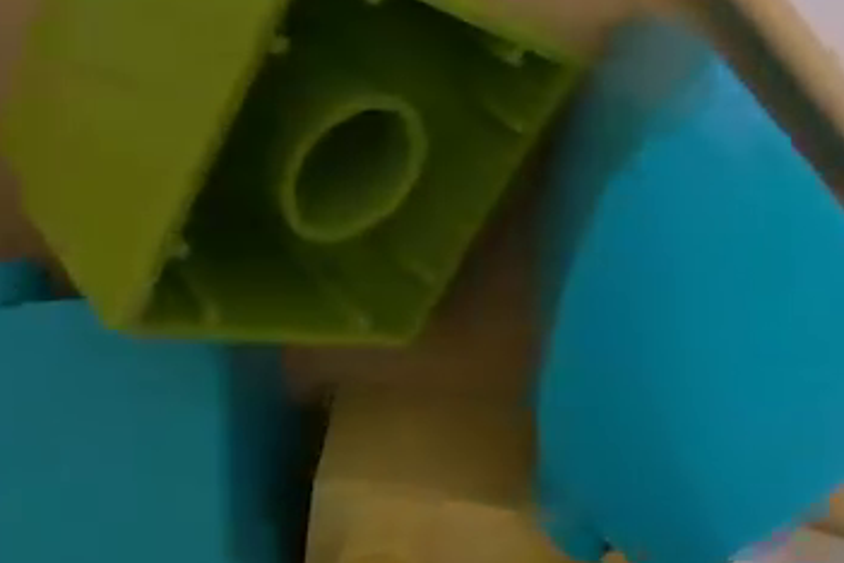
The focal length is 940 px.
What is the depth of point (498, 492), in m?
0.089
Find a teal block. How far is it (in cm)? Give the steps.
Pixel: (741, 352)
Edges: (538, 412), (825, 190)
Apparent size = √((825 - 538)² + (412 - 190)²) = 363 px
Actual size ≈ 2.6 cm
Depth = focal length · actual size / apparent size = 940 · 2.6 / 363 = 6.7 cm
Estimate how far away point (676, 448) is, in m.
0.071
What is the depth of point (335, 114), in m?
0.072
